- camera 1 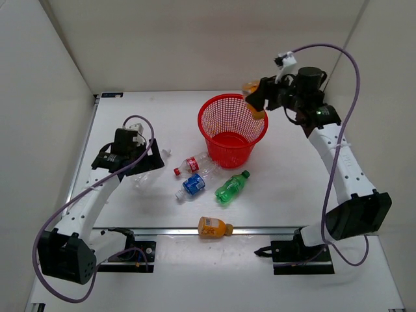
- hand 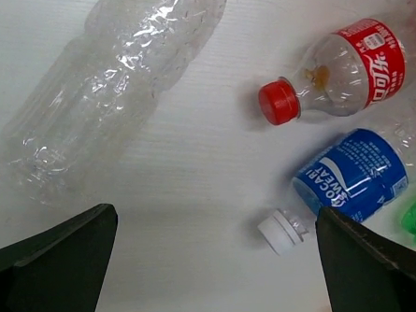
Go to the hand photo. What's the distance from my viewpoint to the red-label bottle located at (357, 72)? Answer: By my estimate, the red-label bottle located at (357, 72) is 0.243 metres from the camera.
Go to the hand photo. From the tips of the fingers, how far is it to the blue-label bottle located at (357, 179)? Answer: The straight-line distance between the gripper tips and the blue-label bottle located at (357, 179) is 0.156 metres.
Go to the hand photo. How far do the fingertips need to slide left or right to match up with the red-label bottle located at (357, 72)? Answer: The off-center distance of the red-label bottle located at (357, 72) from the gripper centerline is 0.091 metres right.
